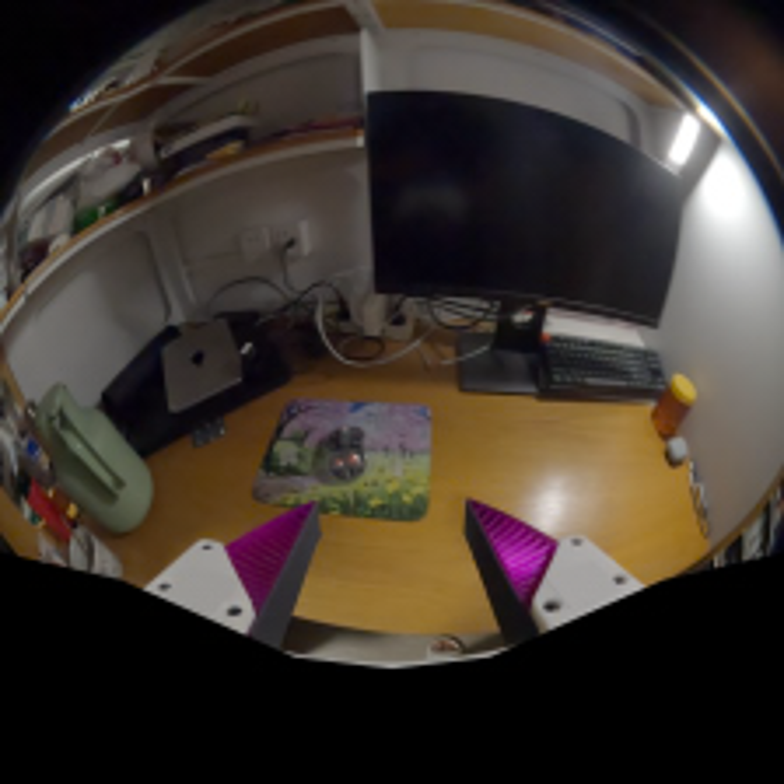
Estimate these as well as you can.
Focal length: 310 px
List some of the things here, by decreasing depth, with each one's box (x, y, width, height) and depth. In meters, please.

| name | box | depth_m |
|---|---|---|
| small white object | [382, 301, 34, 42] | 0.677 |
| white power outlet | [238, 228, 32, 34] | 0.627 |
| white power outlet | [273, 220, 39, 39] | 0.621 |
| small white object | [360, 294, 25, 42] | 0.608 |
| black keyboard | [539, 336, 129, 63] | 0.524 |
| black computer mouse | [318, 427, 50, 56] | 0.435 |
| colorful floral mouse pad | [252, 399, 178, 123] | 0.435 |
| black computer monitor | [368, 91, 314, 301] | 0.349 |
| small white object | [144, 539, 112, 95] | 0.072 |
| small white object | [532, 536, 112, 94] | 0.070 |

